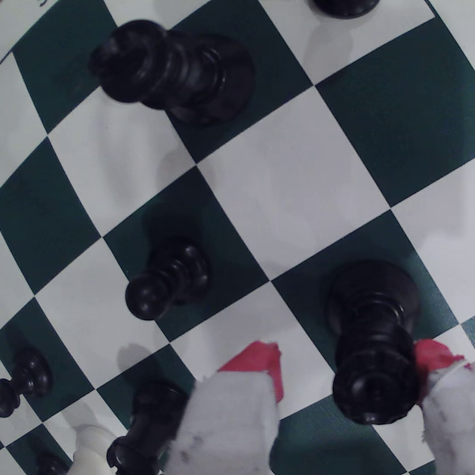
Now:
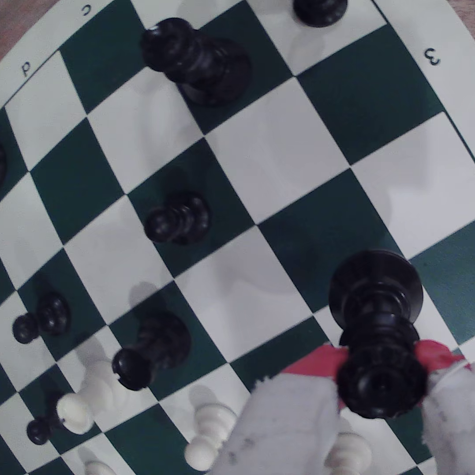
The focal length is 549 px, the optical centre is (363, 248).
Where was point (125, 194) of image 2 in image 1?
[102, 237]
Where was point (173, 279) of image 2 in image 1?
[169, 343]
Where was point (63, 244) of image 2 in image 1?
[34, 294]
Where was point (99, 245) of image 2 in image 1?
[76, 298]
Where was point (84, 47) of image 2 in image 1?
[41, 48]
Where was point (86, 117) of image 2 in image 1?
[47, 137]
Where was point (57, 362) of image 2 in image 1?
[43, 423]
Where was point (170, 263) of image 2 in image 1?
[163, 324]
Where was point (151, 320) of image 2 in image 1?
[146, 396]
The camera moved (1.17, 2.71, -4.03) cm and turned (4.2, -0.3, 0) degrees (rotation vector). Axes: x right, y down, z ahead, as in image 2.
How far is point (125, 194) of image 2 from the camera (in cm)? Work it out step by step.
Same point in image 1: (102, 237)
Lens distortion: too large to triangulate
Depth by eye ≈ 18.3 cm
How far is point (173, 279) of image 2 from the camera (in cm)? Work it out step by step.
Same point in image 1: (169, 343)
Lens distortion: too large to triangulate
Depth by eye ≈ 18.7 cm
